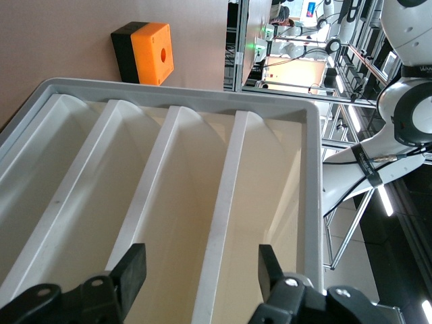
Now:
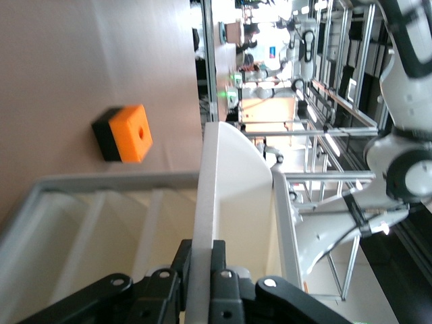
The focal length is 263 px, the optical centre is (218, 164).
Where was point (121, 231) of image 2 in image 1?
[131, 147]
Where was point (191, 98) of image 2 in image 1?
[218, 39]
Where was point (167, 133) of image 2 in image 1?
[188, 70]
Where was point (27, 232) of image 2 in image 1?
[35, 130]
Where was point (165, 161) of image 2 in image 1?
hidden
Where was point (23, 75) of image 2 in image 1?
out of view
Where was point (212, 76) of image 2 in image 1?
[243, 23]
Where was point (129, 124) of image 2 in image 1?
[152, 42]
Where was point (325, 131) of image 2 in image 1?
[351, 100]
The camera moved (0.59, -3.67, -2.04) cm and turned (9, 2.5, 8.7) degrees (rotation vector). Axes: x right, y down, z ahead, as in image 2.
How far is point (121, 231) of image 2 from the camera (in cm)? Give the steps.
Match in image 1: (131, 147)
Lens distortion: small
With the camera's turn undone = (131, 147) rotated by (-9, -2.5, -8.7) degrees = (119, 203)
Parallax in y = 203 - 231 = -28 px
Pixels from centre = 203 - 164 = 39 px
Depth = (focal length · move down - pixels from centre · move ahead) / parallax = (263 · (-3.67) - 39 · (-2.04)) / (-28) = (-965.21 - (-79.56)) / (-28) = -885.65 / (-28) = 31.6 cm
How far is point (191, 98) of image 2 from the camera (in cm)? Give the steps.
Match in image 1: (218, 39)
Lens distortion: small
With the camera's turn undone = (218, 39) rotated by (-9, -2.5, -8.7) degrees = (192, 88)
Parallax in y = 88 - 98 = -10 px
Pixels from centre = 88 - 164 = -76 px
Depth = (focal length · move down - pixels from centre · move ahead) / parallax = (263 · (-3.67) - (-76) · (-2.04)) / (-10) = (-965.21 - 155.04) / (-10) = -1120.25 / (-10) = 112.0 cm
